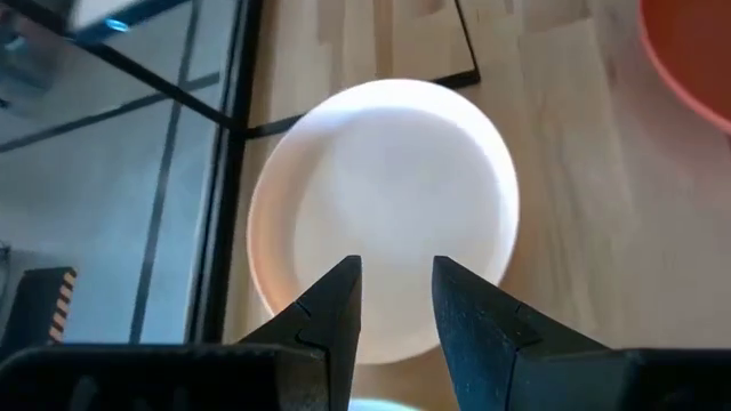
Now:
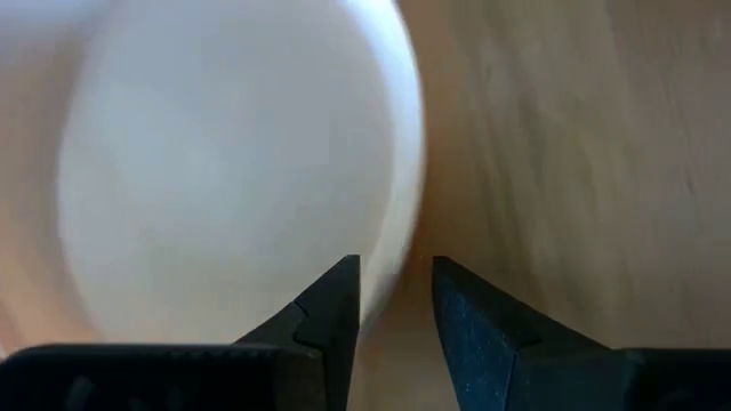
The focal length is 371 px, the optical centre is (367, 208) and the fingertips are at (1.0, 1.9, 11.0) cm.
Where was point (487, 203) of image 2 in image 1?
[552, 269]
